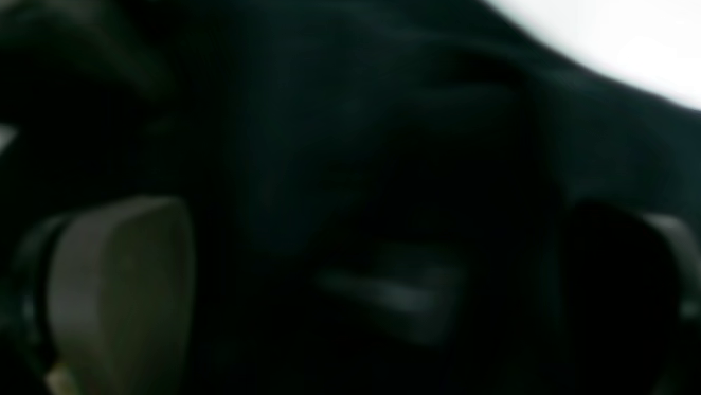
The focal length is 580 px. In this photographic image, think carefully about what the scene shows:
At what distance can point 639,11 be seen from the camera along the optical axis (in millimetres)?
220

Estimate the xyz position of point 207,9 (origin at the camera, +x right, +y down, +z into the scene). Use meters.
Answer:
(-0.039, -0.050, 0.167)

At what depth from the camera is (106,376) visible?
7.5 cm

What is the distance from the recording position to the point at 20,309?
0.071 m

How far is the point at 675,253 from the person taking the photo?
7.4cm

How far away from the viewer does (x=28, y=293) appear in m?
0.072

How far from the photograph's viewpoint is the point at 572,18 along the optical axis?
218 millimetres

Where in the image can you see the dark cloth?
(372, 100)

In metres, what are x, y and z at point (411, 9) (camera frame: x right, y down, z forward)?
(0.018, -0.055, 0.179)

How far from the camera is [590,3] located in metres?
0.220

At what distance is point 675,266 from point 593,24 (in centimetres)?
16.8

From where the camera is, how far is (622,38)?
0.711ft
